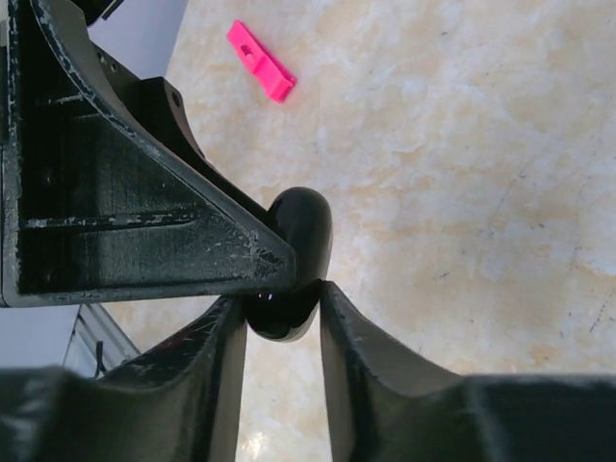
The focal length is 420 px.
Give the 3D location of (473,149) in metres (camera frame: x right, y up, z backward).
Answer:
(0.109, 0.054, -0.278)

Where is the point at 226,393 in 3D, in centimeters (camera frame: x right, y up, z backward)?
(-1.7, -3.4, -8.7)

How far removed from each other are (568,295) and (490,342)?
50mm

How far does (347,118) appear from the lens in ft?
1.172

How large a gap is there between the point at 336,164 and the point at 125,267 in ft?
0.836

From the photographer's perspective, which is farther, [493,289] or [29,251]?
[493,289]

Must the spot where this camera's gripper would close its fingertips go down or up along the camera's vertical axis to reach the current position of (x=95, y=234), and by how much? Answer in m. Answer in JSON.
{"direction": "up", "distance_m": 0.020}

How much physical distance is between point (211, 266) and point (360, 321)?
0.047 meters

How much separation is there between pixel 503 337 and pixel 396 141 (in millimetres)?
157

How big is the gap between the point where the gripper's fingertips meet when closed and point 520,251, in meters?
0.165

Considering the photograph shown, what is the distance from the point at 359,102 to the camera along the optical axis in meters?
0.352

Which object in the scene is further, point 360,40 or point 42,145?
point 360,40

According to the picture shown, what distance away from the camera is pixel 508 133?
0.263 metres

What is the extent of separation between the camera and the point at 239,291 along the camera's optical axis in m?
0.122

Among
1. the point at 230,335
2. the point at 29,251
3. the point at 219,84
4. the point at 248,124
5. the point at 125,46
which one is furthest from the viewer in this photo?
the point at 125,46

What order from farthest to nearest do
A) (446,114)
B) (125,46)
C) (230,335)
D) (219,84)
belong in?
(125,46)
(219,84)
(446,114)
(230,335)

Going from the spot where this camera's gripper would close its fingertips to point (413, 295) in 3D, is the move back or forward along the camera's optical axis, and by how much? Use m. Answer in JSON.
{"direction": "forward", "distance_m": 0.139}

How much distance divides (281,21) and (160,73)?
0.300 m

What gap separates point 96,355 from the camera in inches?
21.58

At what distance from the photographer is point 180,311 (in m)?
0.483

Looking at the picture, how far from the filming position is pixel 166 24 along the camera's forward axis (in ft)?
2.124

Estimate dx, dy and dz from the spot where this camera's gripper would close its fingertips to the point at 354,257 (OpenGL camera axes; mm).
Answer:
(45, 1, -178)

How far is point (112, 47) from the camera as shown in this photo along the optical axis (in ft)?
1.989

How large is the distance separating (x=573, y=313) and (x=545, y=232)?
46mm

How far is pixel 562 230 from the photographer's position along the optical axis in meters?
0.234

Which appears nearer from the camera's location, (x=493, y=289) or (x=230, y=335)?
(x=230, y=335)

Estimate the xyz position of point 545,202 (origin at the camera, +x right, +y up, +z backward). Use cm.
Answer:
(13.6, 1.6, -24.2)
